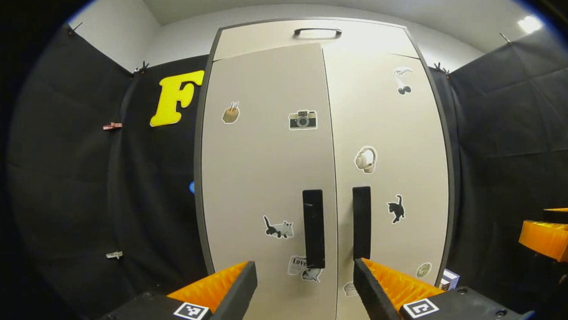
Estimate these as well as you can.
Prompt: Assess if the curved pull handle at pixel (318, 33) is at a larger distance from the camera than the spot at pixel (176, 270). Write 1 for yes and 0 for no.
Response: 0

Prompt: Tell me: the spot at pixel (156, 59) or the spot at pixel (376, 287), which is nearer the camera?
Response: The spot at pixel (376, 287).

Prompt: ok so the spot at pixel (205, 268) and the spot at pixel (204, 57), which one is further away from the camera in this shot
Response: The spot at pixel (204, 57).

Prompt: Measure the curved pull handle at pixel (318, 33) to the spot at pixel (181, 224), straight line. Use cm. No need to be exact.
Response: 93 cm.

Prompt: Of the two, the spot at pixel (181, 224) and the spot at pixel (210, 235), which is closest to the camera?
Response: The spot at pixel (210, 235).

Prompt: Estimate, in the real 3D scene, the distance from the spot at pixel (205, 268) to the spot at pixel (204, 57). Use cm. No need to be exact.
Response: 120 cm.

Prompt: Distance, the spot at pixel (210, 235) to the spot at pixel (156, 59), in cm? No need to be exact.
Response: 123 cm.

